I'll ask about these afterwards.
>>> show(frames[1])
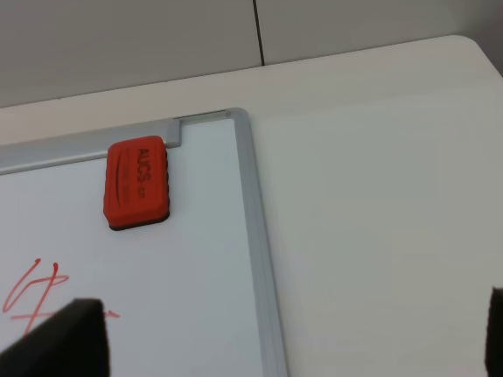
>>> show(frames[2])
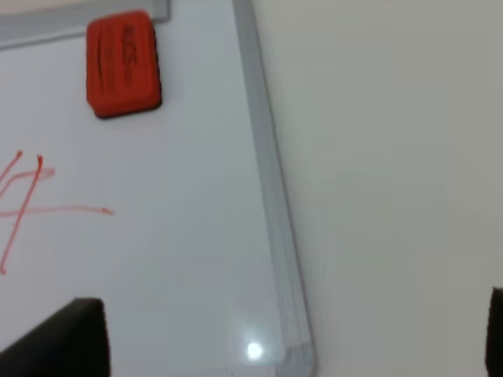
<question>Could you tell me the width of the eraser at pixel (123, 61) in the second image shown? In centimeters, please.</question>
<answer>5.9 cm</answer>
